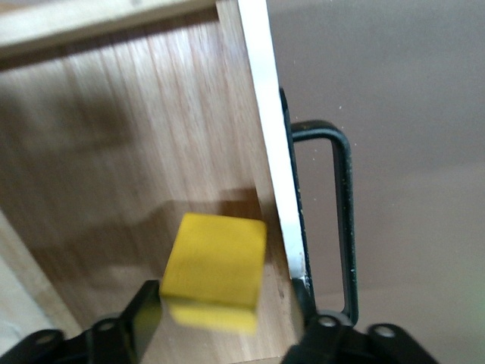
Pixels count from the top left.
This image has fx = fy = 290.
Tell me how to nudge the arm so it's aiming right at the handle. Roughly is fine. Reply in plain English.
I'd say 47 millimetres right and 88 millimetres up.
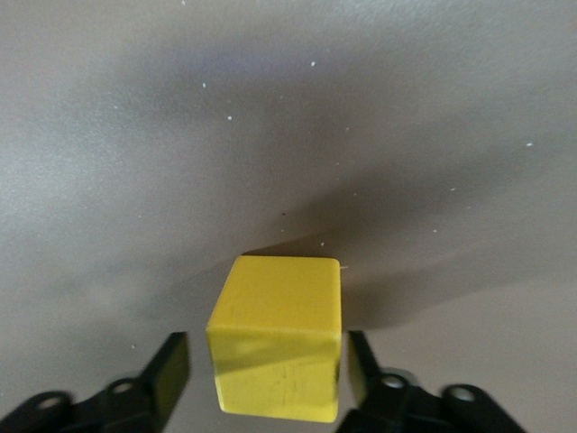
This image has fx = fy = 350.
Tell me how to nudge the arm so it's aiming right at the block. Roughly is fine. Reply in plain English.
I'd say 4 millimetres right and 18 millimetres up.
